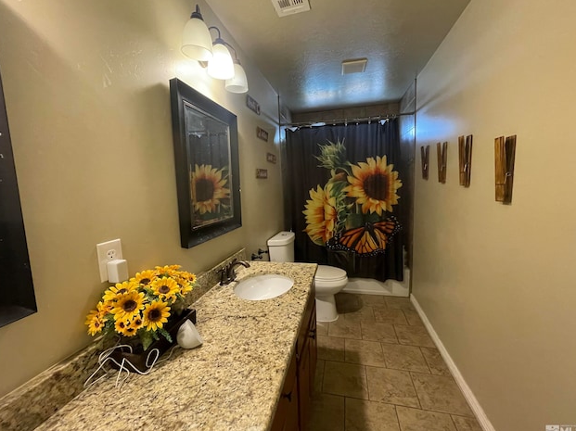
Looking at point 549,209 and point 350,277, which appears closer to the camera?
point 549,209

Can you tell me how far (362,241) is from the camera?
271cm

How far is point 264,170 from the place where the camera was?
7.19 feet

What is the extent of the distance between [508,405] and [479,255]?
69 centimetres

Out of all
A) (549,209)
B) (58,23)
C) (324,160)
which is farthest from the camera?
(324,160)

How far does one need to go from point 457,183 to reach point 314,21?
54.6 inches

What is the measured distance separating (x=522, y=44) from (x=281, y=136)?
2.08 m

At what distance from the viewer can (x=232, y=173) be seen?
5.06 ft

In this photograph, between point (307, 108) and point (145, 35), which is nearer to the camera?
point (145, 35)

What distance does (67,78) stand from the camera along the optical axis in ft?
2.14

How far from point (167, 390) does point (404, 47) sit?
247 centimetres

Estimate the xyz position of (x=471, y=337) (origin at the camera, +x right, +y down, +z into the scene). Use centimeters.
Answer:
(108, 72, 143)

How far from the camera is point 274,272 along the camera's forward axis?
56.3 inches

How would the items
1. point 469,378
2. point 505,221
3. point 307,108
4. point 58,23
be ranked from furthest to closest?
point 307,108, point 469,378, point 505,221, point 58,23

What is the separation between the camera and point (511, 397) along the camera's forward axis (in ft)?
3.59

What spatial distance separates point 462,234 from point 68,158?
1926 mm

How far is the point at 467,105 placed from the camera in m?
1.44

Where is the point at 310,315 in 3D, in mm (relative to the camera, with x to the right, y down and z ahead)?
(121, 547, 1322)

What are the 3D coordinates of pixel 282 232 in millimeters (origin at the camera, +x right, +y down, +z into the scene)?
(-63, 181, 2644)

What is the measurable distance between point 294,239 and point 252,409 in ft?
6.99

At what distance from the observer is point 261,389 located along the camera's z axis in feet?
2.04

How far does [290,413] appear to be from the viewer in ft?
2.85

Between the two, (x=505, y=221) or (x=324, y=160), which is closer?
(x=505, y=221)
